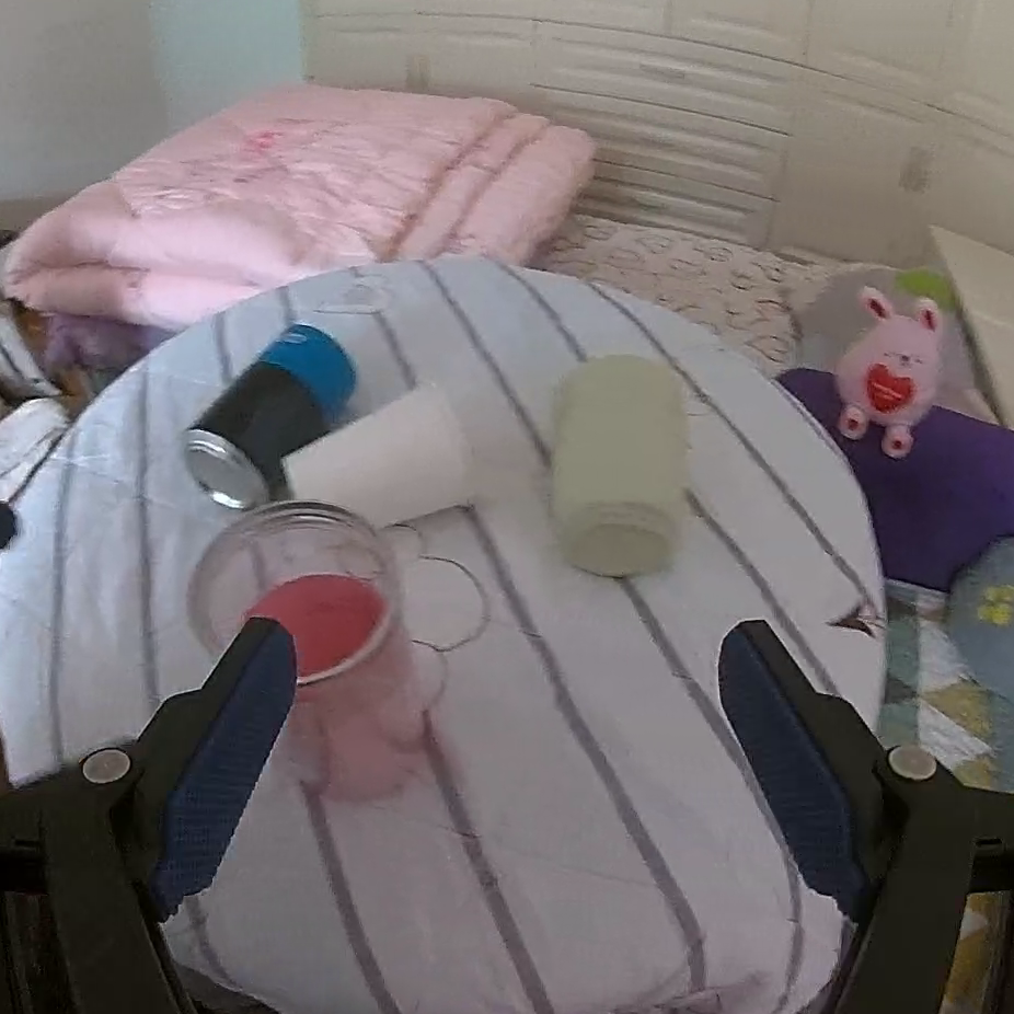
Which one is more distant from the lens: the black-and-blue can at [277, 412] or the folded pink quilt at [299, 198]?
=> folded pink quilt
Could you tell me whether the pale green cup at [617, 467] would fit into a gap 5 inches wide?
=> yep
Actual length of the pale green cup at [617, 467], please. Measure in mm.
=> 121
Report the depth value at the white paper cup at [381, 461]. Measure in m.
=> 0.340
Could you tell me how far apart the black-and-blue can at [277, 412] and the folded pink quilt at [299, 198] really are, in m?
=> 0.849
